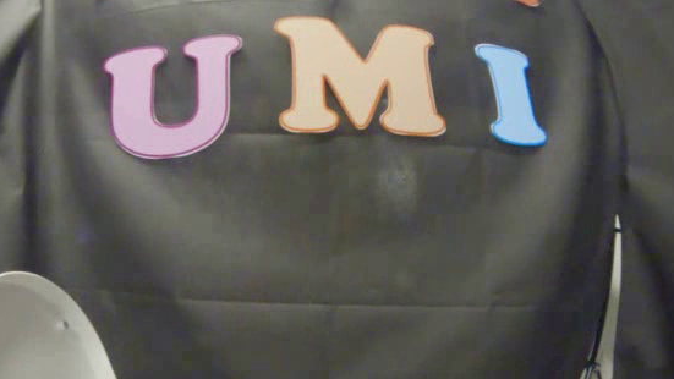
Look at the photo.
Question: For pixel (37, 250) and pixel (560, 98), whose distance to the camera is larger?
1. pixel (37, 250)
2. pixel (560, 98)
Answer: 2.

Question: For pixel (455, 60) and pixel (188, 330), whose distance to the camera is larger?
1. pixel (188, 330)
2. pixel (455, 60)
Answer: 2.

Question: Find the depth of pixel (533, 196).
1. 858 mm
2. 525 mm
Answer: 1.

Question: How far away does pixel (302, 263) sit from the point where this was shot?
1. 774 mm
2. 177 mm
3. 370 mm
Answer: 1.

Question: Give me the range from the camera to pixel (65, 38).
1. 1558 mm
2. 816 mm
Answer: 2.

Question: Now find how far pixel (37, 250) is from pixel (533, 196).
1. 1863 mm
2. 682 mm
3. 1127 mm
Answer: 3.

